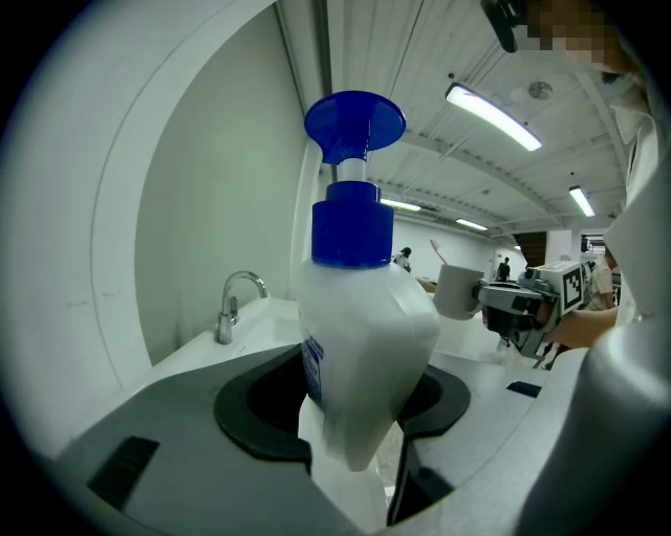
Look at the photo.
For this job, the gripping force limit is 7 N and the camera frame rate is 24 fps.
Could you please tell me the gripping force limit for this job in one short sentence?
The gripping force limit for this job is 7 N.
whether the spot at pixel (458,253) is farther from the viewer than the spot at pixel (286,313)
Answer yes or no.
Yes.
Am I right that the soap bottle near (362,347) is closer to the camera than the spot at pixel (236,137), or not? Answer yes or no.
Yes.
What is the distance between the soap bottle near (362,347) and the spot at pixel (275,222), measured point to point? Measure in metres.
1.368 meters.
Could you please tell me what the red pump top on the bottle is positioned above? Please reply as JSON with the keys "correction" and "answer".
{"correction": "The pump top is blue, not red.", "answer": "It is above the white body of the bottle."}
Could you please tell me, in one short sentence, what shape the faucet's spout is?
The faucet's spout is a curved arch.
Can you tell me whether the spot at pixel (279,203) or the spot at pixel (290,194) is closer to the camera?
The spot at pixel (279,203).
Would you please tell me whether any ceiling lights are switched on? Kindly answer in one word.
Yes
